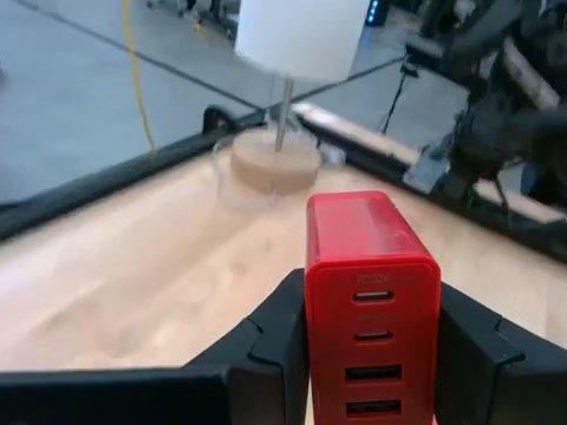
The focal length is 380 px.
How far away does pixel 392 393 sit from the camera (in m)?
0.080

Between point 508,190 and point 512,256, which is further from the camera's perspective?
point 508,190

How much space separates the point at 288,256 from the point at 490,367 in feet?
1.334

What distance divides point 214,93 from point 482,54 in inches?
121.87

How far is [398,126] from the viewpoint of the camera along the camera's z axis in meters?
2.893

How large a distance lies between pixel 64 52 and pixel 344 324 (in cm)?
383.0

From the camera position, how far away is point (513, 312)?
0.440 metres

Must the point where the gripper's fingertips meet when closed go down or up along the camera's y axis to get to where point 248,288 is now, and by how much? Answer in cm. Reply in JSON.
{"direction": "down", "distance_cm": 6.1}

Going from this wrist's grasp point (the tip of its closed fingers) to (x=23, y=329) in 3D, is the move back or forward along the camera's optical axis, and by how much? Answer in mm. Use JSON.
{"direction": "forward", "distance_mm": 234}

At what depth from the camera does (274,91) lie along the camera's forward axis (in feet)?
11.156

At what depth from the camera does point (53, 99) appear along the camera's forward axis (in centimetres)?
256.0

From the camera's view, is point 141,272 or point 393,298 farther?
point 141,272

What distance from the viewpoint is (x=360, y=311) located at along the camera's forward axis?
0.247 feet

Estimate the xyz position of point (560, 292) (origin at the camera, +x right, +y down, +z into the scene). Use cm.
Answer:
(38.1, 11.0, 48.4)

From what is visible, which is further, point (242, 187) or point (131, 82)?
point (131, 82)

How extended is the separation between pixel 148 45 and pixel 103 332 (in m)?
3.969

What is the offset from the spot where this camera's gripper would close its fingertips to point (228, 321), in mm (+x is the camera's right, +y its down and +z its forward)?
(-74, 86, 269)

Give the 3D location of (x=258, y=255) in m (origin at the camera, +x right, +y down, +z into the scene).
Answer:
(-0.028, 0.051, 0.456)

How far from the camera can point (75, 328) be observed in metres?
0.349

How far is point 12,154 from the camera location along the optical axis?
2.029 metres

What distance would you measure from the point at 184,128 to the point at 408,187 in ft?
7.175

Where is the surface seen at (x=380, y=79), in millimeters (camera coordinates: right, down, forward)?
(1047, -1421, 4011)

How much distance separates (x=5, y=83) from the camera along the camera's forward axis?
2637mm

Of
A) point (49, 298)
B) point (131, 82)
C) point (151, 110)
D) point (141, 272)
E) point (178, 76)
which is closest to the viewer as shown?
point (49, 298)

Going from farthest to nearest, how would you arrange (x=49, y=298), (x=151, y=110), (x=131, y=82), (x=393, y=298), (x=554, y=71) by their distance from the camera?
1. (x=131, y=82)
2. (x=151, y=110)
3. (x=49, y=298)
4. (x=554, y=71)
5. (x=393, y=298)

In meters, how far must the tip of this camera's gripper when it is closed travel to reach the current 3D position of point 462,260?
0.461

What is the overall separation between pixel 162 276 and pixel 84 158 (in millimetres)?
1947
